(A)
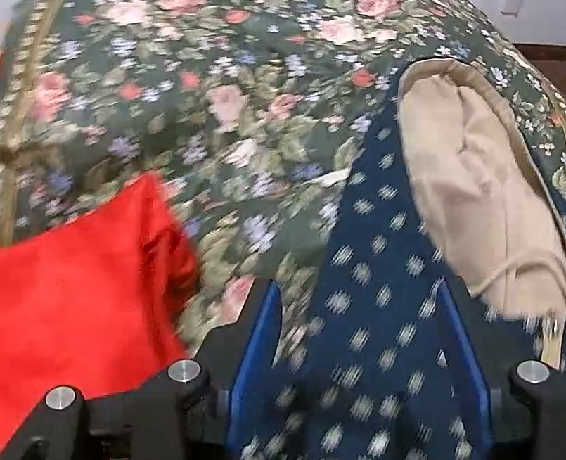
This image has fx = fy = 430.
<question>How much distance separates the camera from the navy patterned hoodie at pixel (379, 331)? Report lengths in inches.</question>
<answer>9.5 inches</answer>
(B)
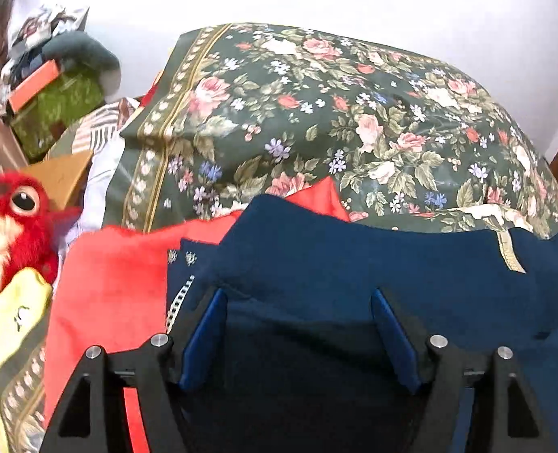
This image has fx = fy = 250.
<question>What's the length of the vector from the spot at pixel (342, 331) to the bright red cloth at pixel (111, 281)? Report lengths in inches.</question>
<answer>6.0 inches</answer>
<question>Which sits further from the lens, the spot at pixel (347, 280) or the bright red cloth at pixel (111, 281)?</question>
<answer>The bright red cloth at pixel (111, 281)</answer>
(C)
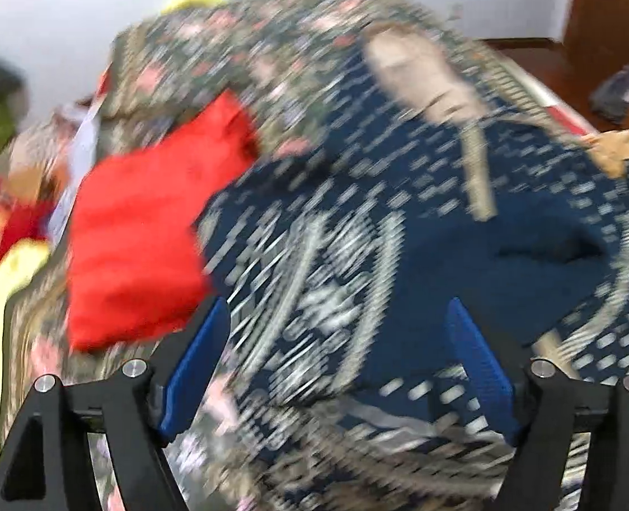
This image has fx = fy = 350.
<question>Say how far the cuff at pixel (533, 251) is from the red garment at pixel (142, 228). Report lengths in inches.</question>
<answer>14.6 inches</answer>
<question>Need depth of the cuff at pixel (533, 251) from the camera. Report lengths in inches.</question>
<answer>10.4 inches</answer>
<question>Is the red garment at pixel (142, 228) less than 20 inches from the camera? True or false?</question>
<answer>True</answer>
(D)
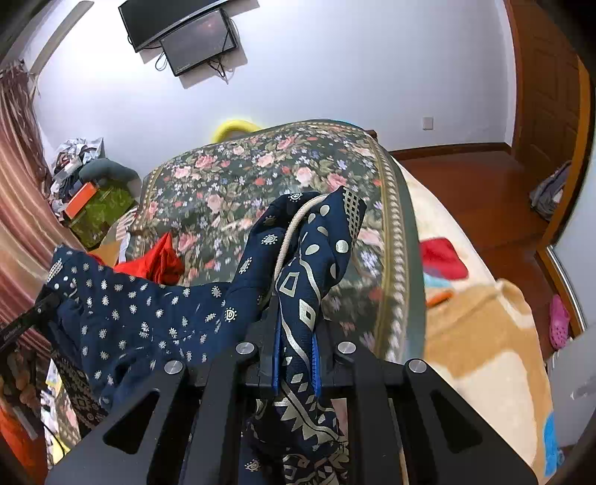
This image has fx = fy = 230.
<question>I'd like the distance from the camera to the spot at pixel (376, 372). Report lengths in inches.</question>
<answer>2.5 inches</answer>
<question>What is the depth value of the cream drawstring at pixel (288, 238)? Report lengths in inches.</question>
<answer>5.0 inches</answer>
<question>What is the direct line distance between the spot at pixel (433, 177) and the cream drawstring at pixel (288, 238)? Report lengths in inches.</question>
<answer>56.6 inches</answer>
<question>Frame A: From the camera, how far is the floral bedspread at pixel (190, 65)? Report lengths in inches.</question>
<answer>16.8 inches</answer>
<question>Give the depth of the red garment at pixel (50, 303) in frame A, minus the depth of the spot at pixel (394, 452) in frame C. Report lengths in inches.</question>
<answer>3.4 inches</answer>
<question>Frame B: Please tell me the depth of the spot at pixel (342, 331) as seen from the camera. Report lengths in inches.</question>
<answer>3.9 inches</answer>
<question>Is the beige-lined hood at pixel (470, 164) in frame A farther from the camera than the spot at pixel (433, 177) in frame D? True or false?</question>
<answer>False</answer>
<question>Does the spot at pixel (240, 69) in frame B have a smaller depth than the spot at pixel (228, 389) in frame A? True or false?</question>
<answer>False</answer>
